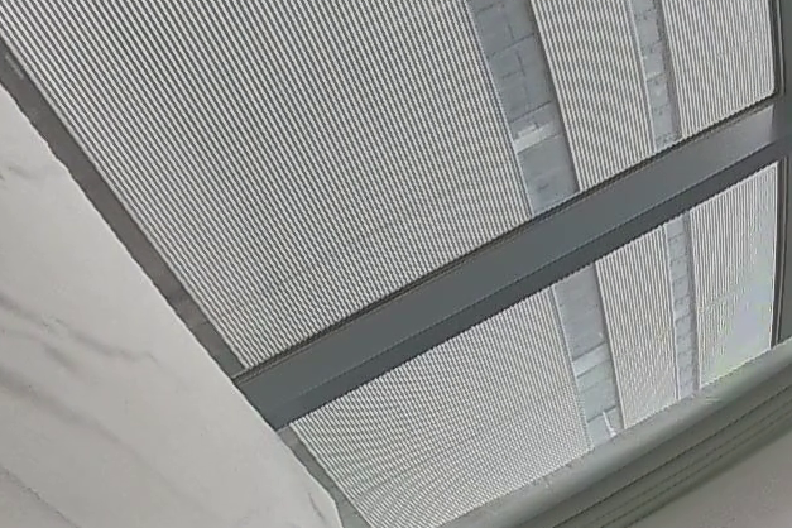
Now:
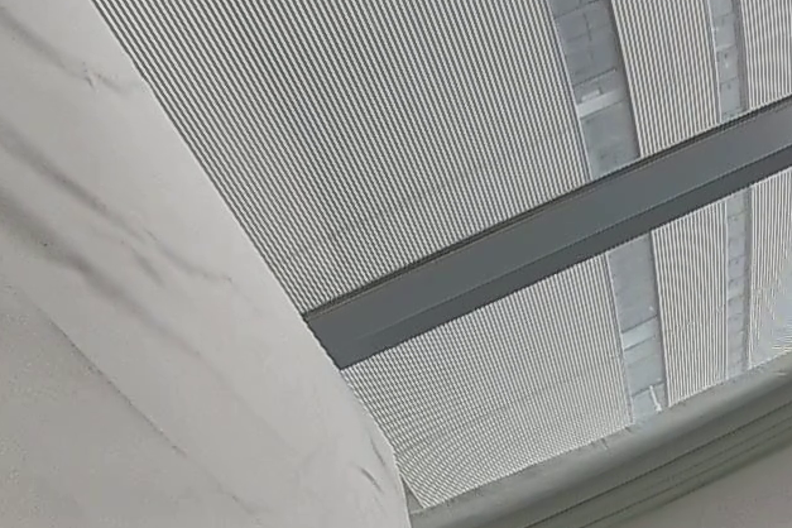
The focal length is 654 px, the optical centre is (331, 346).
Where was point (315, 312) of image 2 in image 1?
[259, 368]
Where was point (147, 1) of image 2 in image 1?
[61, 83]
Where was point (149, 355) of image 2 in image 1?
[61, 447]
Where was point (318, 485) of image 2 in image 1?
out of view
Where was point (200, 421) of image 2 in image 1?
[116, 505]
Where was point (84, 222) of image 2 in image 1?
out of view
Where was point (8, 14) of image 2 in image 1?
out of view
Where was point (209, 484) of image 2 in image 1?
out of view
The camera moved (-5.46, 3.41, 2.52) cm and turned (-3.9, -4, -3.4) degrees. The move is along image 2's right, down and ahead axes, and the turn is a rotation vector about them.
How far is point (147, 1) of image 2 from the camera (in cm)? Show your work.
In image 1: (61, 83)
Lens distortion: too large to triangulate
Depth ≈ 104.2 cm
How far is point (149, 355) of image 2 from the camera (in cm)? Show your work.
In image 1: (61, 447)
Lens distortion: too large to triangulate
Depth ≈ 61.9 cm
